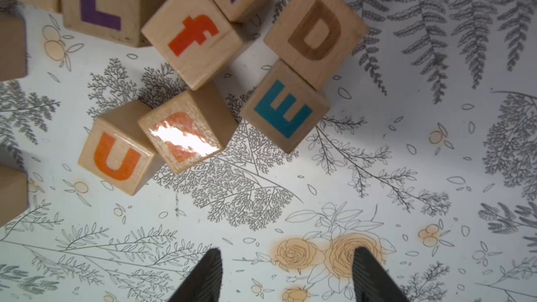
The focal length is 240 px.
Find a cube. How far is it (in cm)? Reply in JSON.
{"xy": [199, 42], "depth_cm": 9.3}
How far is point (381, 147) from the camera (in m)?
0.14
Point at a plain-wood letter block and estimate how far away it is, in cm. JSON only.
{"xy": [317, 32], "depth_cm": 9.1}
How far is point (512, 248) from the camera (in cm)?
16.0
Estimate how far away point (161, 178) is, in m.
0.15
